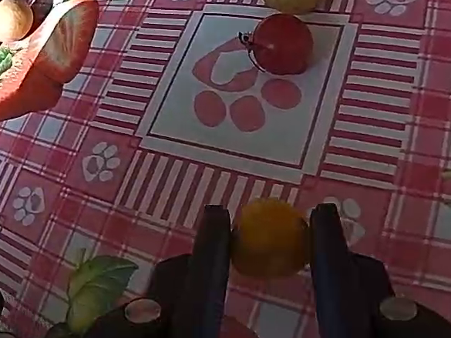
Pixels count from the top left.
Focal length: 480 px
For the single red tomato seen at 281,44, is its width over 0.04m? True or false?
False.
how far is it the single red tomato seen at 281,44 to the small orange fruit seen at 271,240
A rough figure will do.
0.08m.
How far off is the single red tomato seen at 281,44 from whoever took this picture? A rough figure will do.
0.17m.
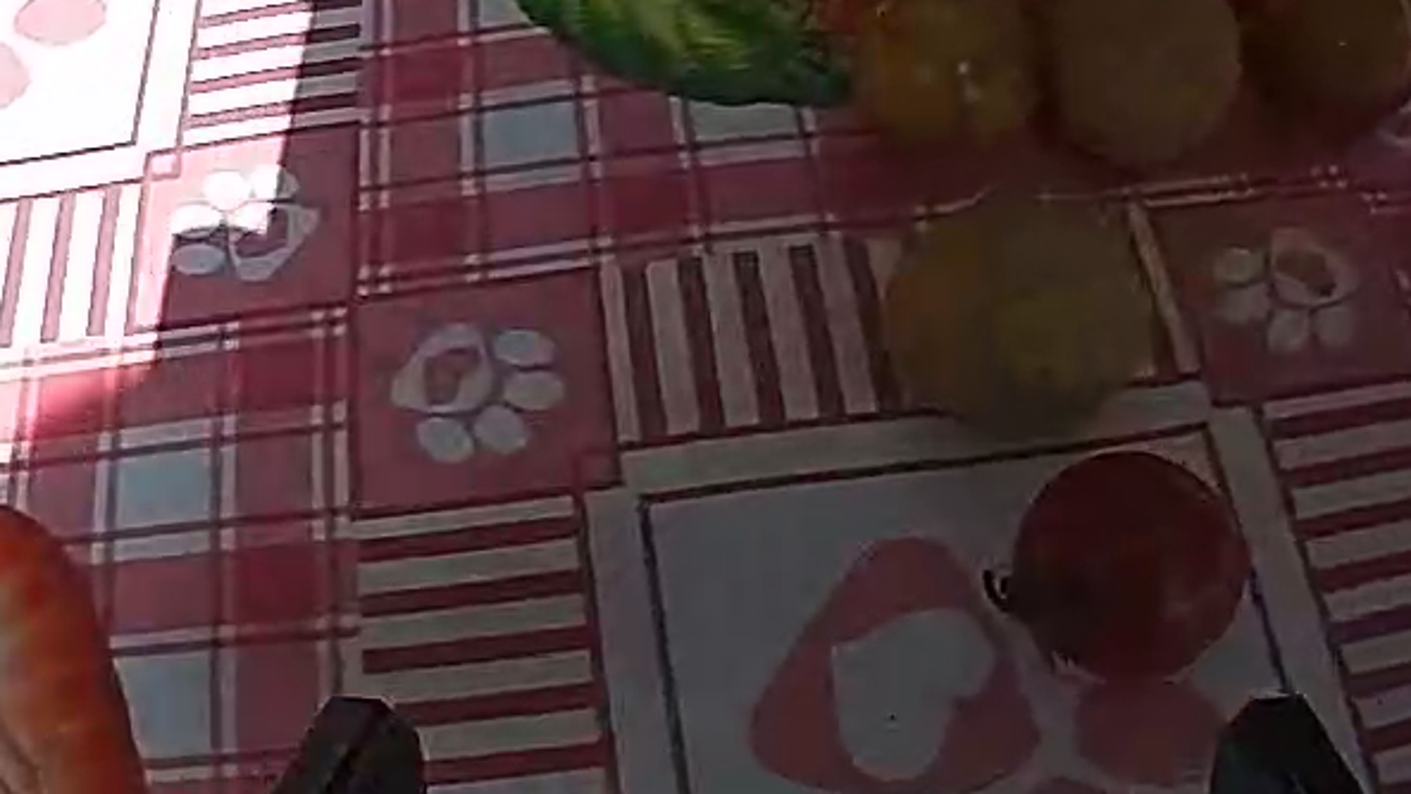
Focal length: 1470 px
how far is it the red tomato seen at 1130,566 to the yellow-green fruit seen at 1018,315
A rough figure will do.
0.03m.
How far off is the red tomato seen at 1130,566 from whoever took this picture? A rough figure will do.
0.14m.
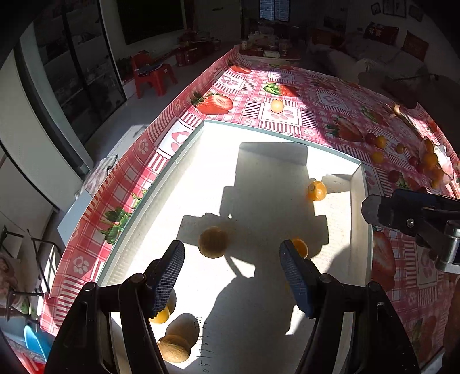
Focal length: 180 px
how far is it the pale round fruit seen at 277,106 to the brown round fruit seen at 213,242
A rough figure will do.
0.25m.
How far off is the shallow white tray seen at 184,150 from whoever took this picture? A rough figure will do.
0.19m.
